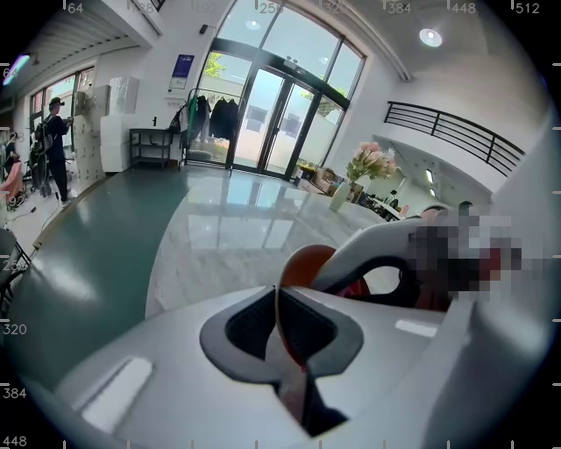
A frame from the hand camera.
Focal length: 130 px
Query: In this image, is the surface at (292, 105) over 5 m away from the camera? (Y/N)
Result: N.
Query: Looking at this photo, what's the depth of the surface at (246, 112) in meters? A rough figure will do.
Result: About 2.3 m.
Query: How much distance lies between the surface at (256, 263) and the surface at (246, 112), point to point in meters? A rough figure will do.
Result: About 3.2 m.
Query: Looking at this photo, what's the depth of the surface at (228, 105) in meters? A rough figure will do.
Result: About 1.8 m.
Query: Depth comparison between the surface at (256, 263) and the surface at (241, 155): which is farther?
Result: The surface at (241, 155).
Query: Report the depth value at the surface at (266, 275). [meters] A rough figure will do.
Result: About 0.2 m.
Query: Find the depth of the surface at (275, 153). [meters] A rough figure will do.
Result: About 3.1 m.
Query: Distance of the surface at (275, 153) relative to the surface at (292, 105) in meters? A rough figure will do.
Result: About 1.2 m.
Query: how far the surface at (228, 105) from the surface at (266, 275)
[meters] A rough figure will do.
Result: About 2.8 m.
